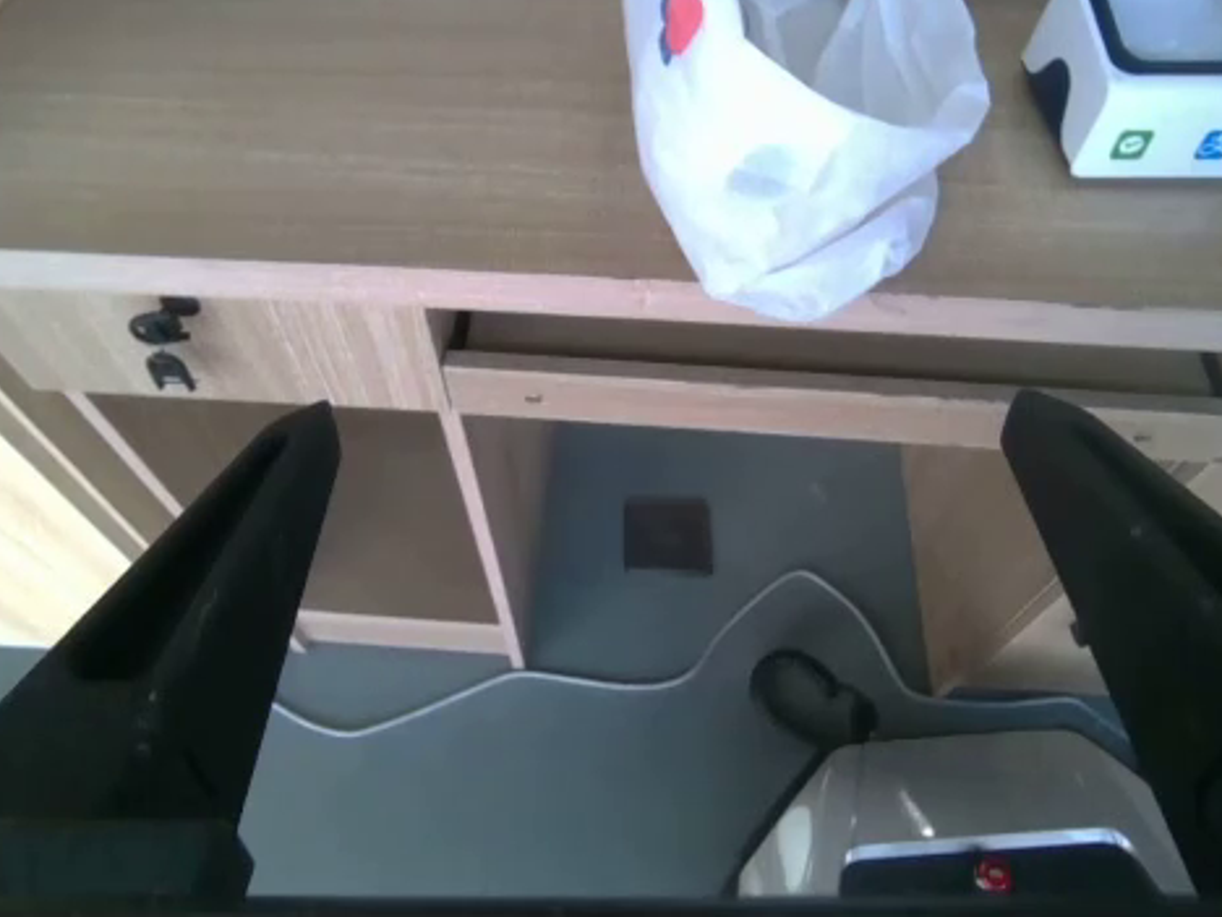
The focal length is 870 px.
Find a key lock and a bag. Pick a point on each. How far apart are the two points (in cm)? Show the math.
Key lock: at (163, 330), depth ~ 49.6 cm
Bag: at (797, 108), depth ~ 34.3 cm
Difference in the image plane ~ 33.3 cm
Depth difference = 49.6 - 34.3 = 15.3 cm
Straight-line distance = sqrt(difference in the image plane**2 + depth difference**2) = sqrt(33.3**2 + 15.3**2) = 36.6 cm
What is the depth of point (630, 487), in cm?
120.2
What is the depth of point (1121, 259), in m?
0.454
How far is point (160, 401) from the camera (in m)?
0.729
